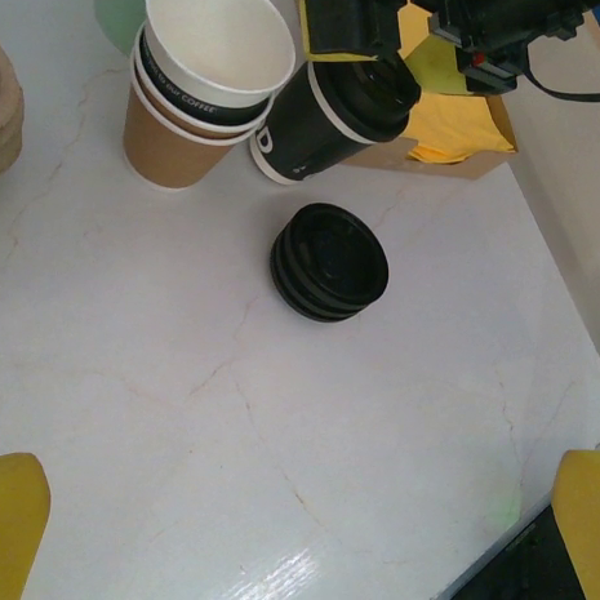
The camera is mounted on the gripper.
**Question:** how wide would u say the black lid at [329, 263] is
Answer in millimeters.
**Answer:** Approximately 84 millimeters.

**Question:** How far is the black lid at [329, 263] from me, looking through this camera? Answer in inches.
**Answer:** I'd say 15.6 inches.

